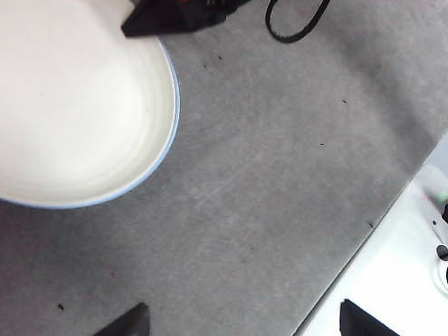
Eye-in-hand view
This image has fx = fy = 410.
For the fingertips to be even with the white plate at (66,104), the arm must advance 21 centimetres.
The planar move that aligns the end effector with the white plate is 13 centimetres left and 4 centimetres up.
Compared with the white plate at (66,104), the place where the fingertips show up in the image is lower.
